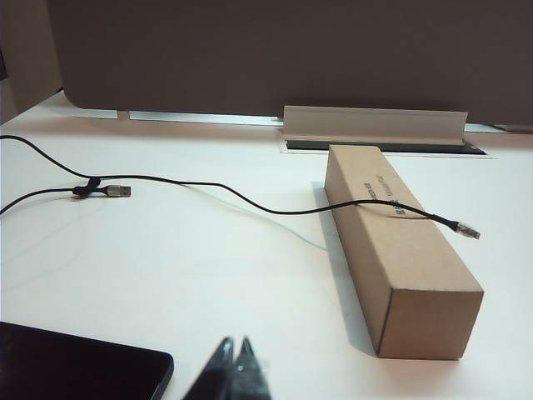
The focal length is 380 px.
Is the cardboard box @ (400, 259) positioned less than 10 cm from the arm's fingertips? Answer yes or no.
no
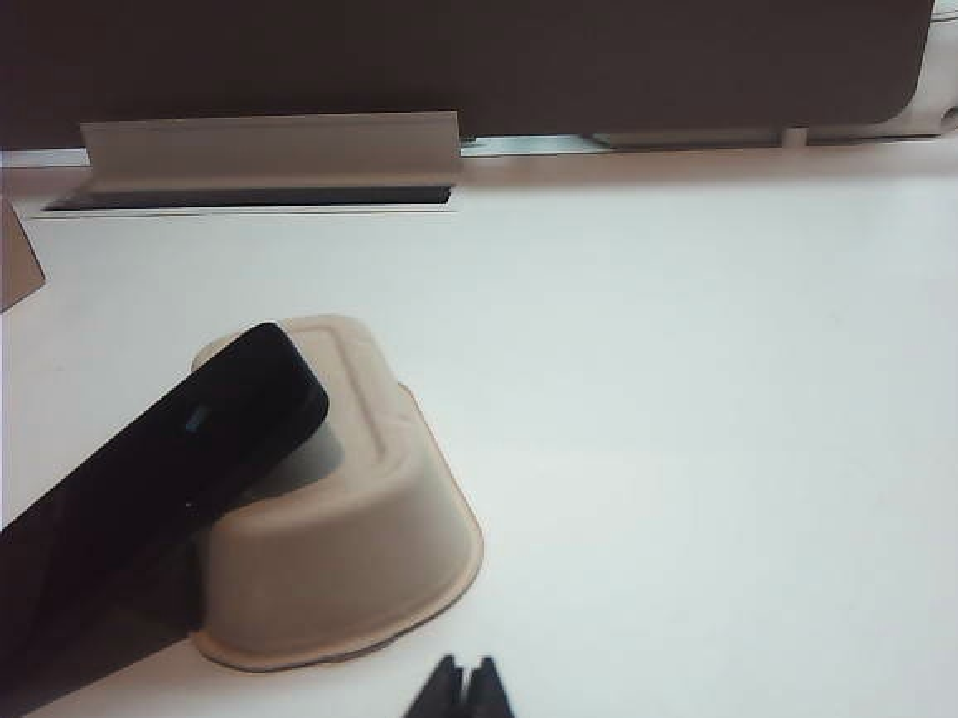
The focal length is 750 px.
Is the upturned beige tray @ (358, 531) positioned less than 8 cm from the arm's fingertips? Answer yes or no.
no
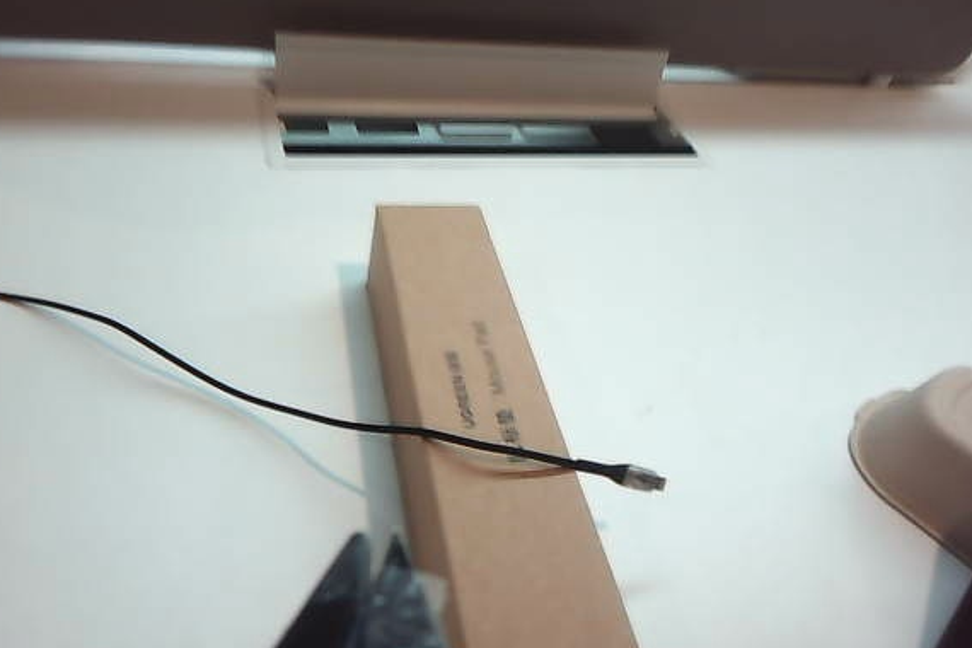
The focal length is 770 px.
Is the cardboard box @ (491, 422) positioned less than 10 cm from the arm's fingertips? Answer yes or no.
no
